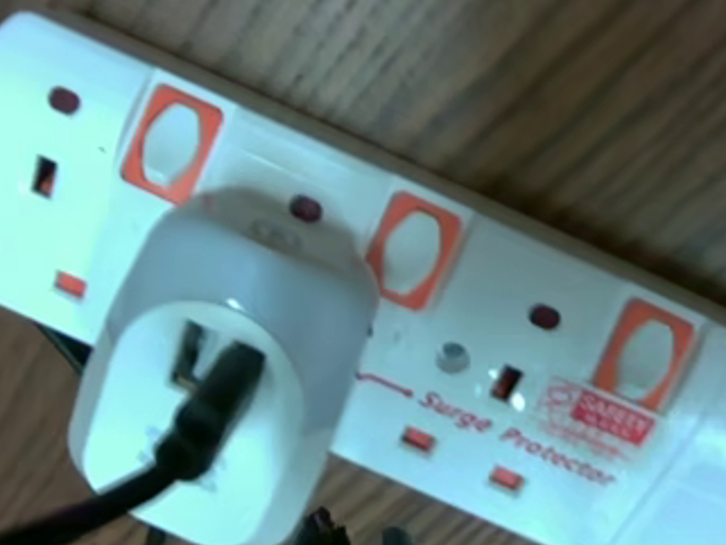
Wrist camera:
> How far is the plug at (x=211, y=401) from me, looking through this camera?
(A) 4.5 inches
(B) 8.9 inches
(C) 6.3 inches
(A)
> Tell me the distance from the camera to pixel (x=315, y=500).
(A) 14.8 inches
(B) 8.2 inches
(C) 48.9 inches
(D) 26.9 inches
(B)
> Where along the depth axis is pixel (x=478, y=347), counting from the camera?
(A) 24.7 inches
(B) 12.3 inches
(C) 6.1 inches
(D) 49.6 inches
(C)
> Is pixel (x=177, y=383) less than 3 inches away from where the picture was taken?
(A) Yes
(B) No
(B)
> please estimate depth for pixel (x=301, y=444)
(A) 27.5 inches
(B) 9.1 inches
(C) 5.3 inches
(D) 15.9 inches
(C)
> Say the depth of pixel (x=600, y=349).
(A) 6.0 inches
(B) 12.2 inches
(C) 3.0 inches
(A)
